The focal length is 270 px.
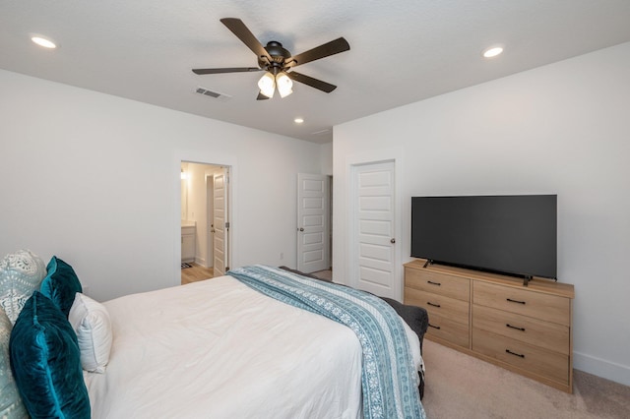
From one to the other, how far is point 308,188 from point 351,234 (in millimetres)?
1541

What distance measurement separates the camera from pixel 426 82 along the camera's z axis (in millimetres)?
2781

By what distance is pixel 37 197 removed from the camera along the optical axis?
274cm

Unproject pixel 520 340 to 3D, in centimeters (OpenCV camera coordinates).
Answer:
(175, 112, 228)

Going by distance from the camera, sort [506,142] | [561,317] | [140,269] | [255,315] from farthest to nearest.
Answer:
[140,269]
[506,142]
[561,317]
[255,315]

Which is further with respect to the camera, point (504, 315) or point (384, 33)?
point (504, 315)

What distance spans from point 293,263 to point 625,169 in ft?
14.3

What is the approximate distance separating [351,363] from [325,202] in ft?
13.9

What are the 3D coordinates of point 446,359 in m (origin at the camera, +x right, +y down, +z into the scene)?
(1.23, 1.40, 2.48)

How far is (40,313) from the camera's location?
1.00 metres

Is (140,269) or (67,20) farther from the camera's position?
(140,269)

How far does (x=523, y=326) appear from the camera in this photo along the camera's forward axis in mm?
2256

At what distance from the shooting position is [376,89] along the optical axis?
2.97 metres

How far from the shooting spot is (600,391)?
2068 millimetres

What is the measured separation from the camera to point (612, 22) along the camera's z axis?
187 centimetres

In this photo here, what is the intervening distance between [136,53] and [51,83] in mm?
1373

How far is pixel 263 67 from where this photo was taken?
1996 millimetres

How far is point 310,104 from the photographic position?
3385 mm

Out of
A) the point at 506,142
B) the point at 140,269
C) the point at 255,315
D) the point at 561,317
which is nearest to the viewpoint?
the point at 255,315

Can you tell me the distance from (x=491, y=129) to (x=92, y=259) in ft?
15.1

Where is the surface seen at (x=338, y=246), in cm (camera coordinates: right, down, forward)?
(37, 60, 430)

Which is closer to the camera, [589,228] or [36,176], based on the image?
[589,228]

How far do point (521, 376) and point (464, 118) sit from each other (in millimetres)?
2533
